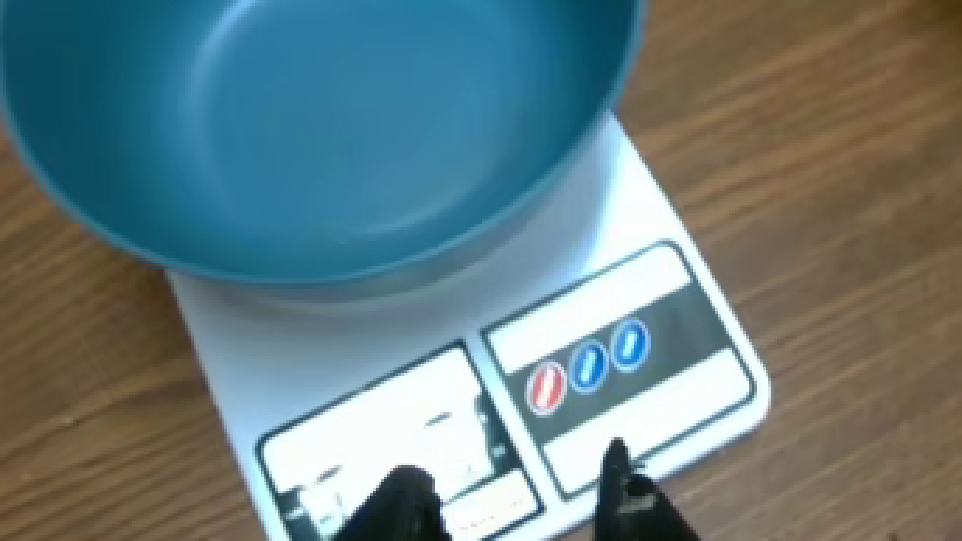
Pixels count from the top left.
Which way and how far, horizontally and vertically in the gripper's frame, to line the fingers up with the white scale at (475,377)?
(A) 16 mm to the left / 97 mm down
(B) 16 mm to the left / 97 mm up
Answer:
A
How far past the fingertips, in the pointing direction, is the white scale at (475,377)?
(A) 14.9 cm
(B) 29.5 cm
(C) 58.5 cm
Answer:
A
